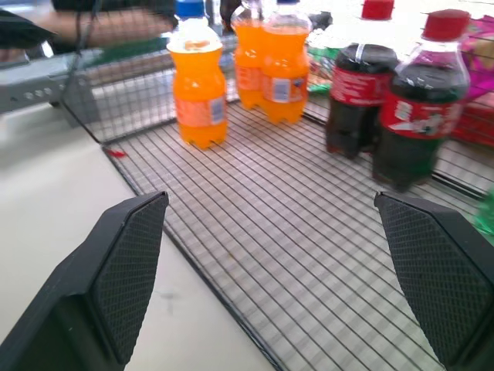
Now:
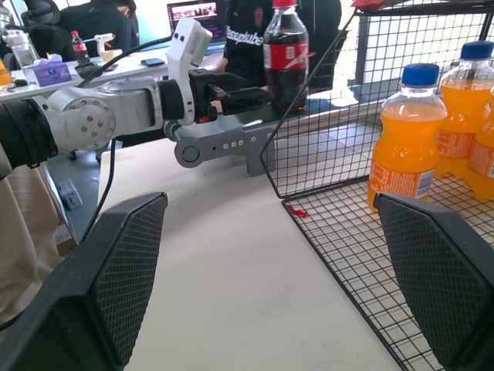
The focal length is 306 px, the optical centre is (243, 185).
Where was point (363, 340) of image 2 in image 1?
hidden
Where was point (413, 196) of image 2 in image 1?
[209, 122]
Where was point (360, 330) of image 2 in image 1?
hidden
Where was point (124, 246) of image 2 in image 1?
on the gripper
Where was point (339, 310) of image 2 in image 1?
hidden
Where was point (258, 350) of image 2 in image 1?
hidden
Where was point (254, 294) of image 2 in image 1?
[61, 232]
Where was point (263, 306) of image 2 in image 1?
[69, 241]
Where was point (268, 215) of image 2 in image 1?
[87, 161]
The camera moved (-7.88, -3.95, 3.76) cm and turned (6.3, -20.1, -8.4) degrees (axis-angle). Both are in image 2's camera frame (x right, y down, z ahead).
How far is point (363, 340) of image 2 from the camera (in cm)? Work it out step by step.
Same point in image 1: hidden, so can't triangulate
Estimated depth ~ 22.5 cm
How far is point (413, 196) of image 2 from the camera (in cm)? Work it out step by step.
Same point in image 1: (209, 122)
Lens distortion: small
With the camera's turn undone = (209, 122) rotated by (-6.3, 20.1, 8.4) degrees = (325, 159)
Parallax in x = 325 - 413 = -88 px
Pixels from centre = 325 - 243 = 82 px
Depth = (focal length * move right - pixels from centre * move ahead) / parallax = (306 * (-7.88) - 82 * 3.76) / (-88) = (-2411.28 - 308.32) / (-88) = -2719.6 / (-88) = 30.9 cm
